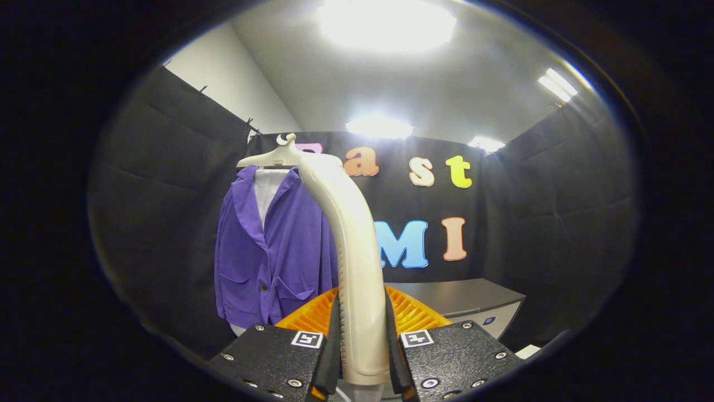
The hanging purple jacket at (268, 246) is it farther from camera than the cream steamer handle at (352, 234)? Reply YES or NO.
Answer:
YES.
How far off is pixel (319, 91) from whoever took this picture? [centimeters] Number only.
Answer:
229.5
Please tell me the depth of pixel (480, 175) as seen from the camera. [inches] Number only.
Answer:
42.2
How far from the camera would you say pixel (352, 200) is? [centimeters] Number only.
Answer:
13.7
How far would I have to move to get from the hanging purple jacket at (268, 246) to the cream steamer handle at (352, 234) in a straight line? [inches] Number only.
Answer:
14.4
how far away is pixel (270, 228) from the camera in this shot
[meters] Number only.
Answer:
0.420
